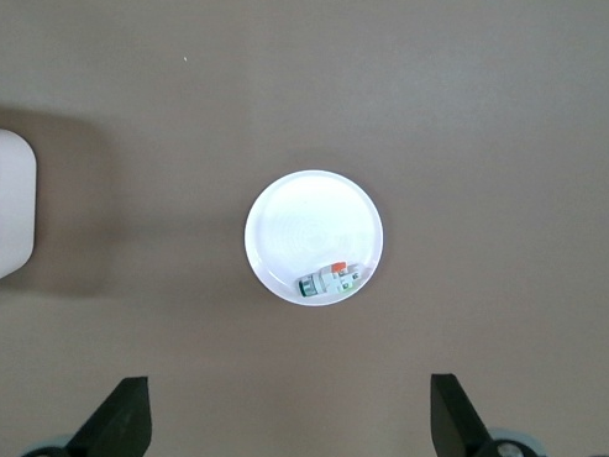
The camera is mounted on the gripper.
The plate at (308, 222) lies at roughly 65.3 cm from the camera.
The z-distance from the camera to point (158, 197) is 66.2 cm.
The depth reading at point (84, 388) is 71.9 cm.
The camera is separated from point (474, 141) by 62.3 cm.
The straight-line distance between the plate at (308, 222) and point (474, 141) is 24.8 cm.
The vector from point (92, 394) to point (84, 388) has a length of 1.4 cm.
